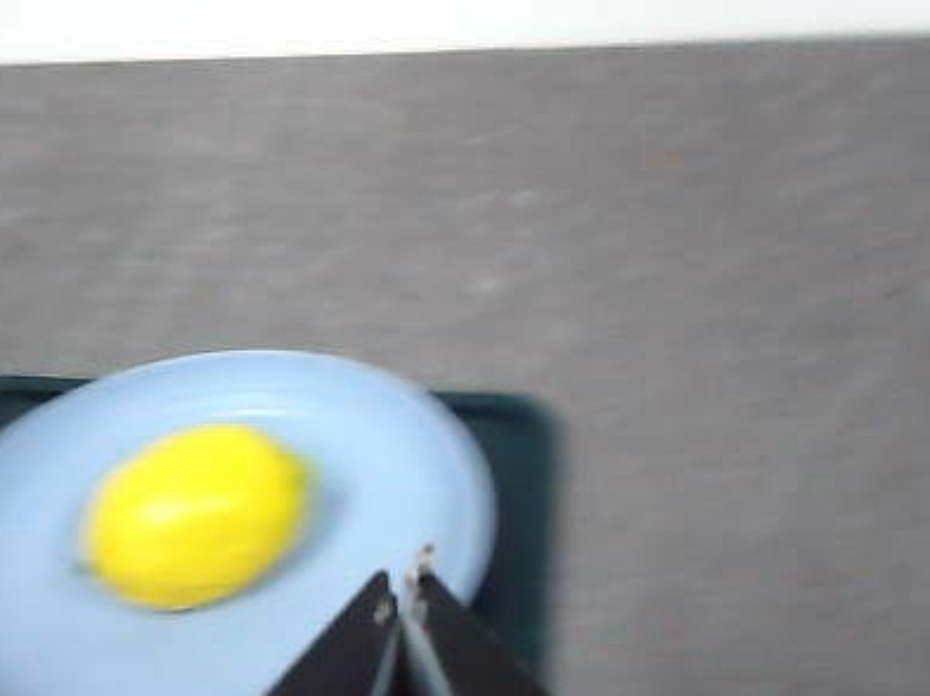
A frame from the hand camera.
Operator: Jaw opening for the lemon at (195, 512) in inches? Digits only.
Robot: 2.8
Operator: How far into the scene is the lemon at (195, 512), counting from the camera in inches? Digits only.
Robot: 13.6
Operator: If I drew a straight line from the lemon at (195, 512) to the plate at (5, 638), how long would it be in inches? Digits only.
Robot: 3.2
